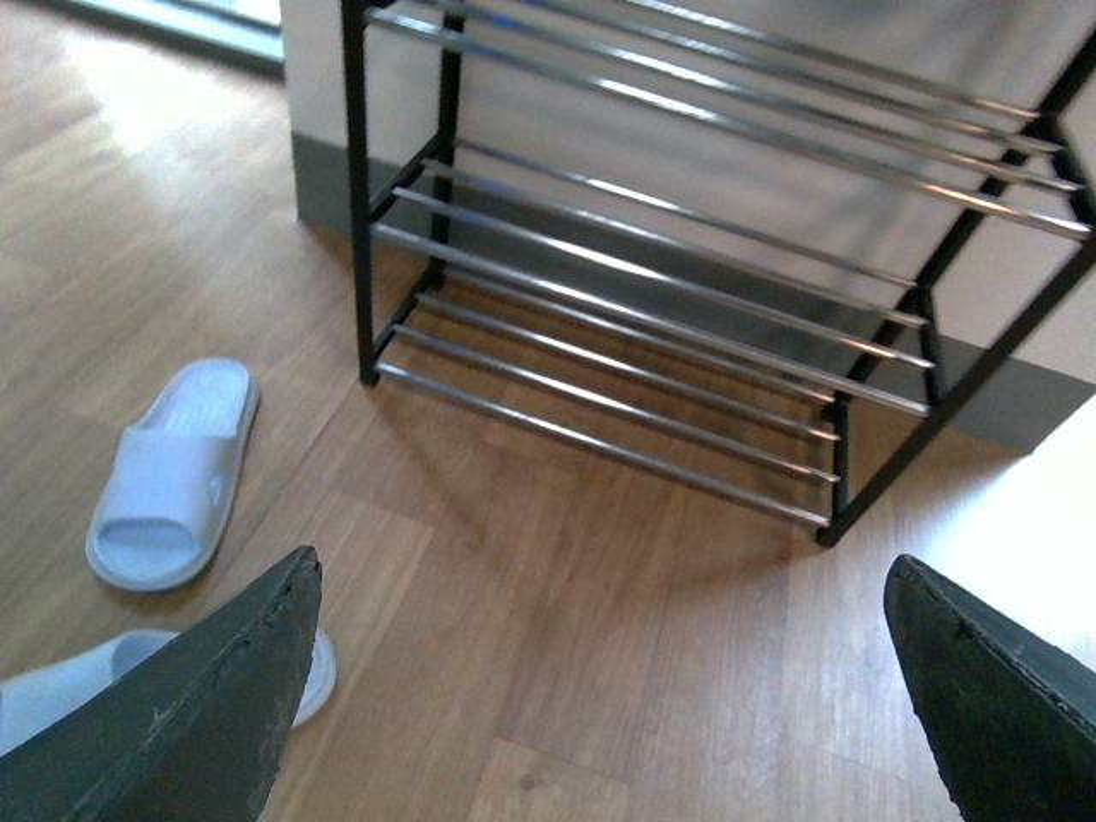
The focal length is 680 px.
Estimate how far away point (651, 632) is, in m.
0.596
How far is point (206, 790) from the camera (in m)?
0.072
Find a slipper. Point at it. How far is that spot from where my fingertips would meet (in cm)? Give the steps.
Where the fingertips would meet: at (602, 572), depth ≈ 10.0 cm
Slipper: at (165, 504), depth ≈ 56.7 cm
Forward = object depth - fingertip depth = 56.7 - 10.0 = 46.7 cm
Right of the fingertips ≈ -32.9 cm
Down from the fingertips ≈ 4.9 cm
Straight-line distance = sqrt(forward^2 + right^2 + down^2) = sqrt(46.7^2 + (-32.9)^2 + 4.9^2) = 57.3 cm
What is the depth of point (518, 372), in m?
0.752
